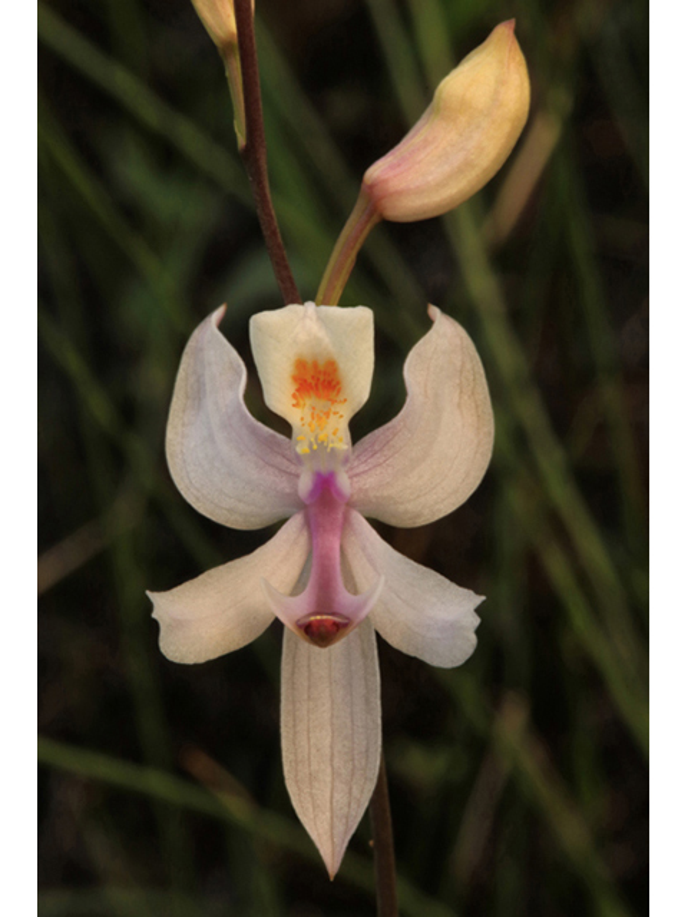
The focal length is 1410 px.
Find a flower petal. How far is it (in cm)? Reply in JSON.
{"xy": [330, 735], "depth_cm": 7.0}
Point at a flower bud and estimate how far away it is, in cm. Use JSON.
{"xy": [456, 135], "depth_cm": 7.2}
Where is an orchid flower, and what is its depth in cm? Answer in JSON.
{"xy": [326, 530], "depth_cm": 7.0}
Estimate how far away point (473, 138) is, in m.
0.072
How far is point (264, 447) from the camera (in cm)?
7.0
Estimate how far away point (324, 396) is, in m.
0.070
